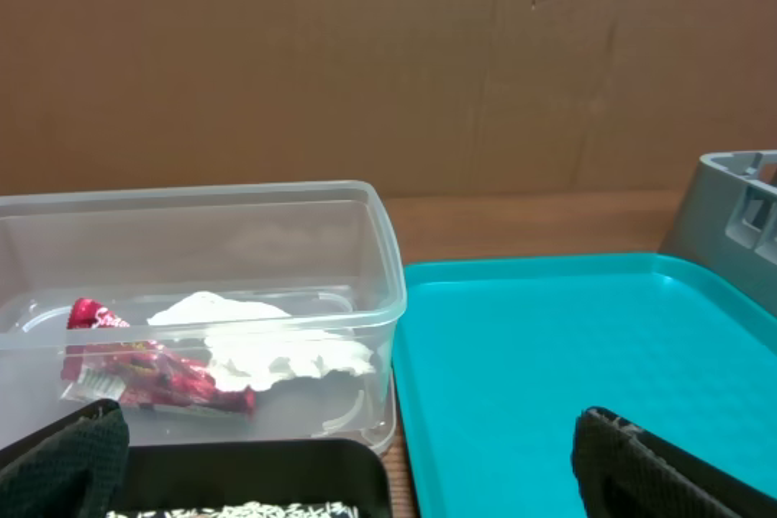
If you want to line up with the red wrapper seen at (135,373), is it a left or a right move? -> Left.
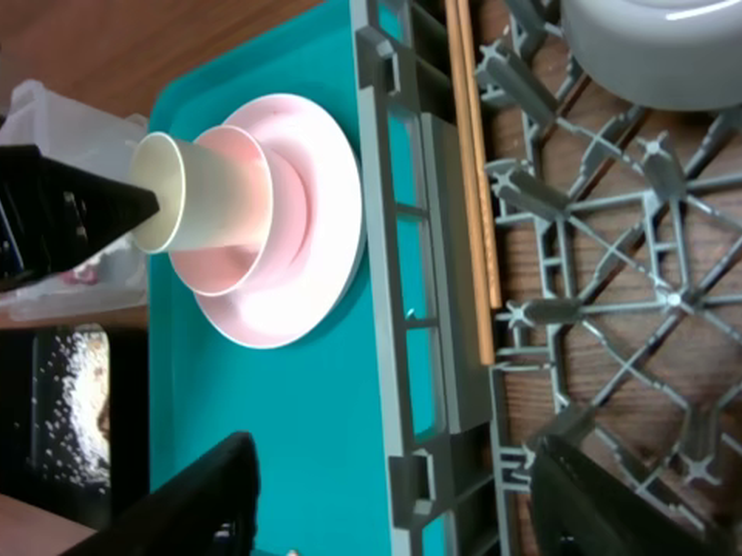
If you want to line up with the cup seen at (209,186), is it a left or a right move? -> Left.
